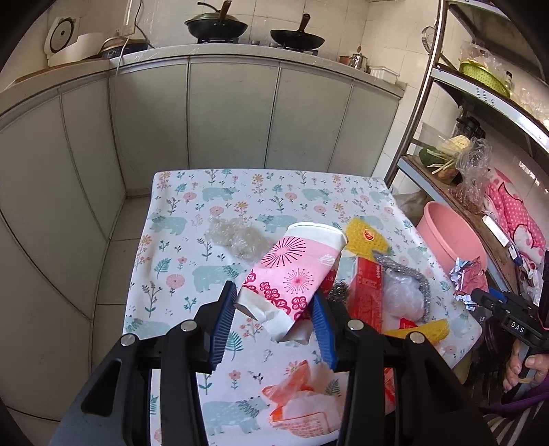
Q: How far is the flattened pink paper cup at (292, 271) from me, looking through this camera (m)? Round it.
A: Approximately 0.12 m.
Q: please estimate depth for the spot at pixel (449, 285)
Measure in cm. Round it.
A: About 28 cm.
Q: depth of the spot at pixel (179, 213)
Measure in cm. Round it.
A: About 31 cm from the camera.
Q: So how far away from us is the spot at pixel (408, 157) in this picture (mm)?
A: 636 mm, roughly.
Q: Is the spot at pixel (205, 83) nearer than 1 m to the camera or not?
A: yes
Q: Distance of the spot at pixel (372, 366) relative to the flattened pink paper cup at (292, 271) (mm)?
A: Roughly 71 mm in a straight line.
